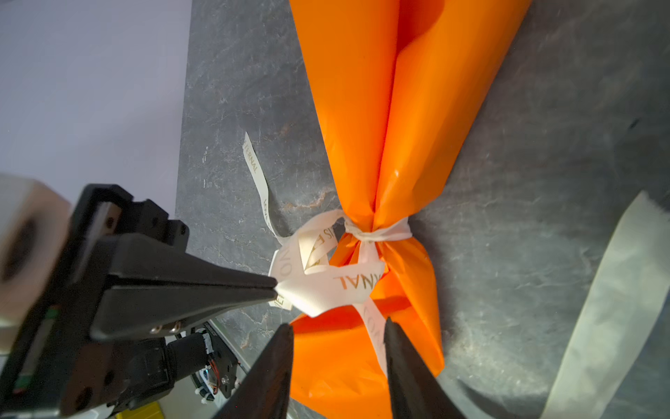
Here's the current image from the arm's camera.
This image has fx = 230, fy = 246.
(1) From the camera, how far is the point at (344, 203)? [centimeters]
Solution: Roughly 16.9 cm
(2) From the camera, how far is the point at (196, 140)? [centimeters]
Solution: Roughly 52.3 cm
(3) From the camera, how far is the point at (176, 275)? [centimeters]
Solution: Roughly 12.2 cm
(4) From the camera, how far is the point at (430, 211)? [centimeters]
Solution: Roughly 20.2 cm
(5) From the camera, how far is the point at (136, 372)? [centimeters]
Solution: Roughly 33.6 cm
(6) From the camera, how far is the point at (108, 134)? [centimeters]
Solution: Roughly 50.8 cm
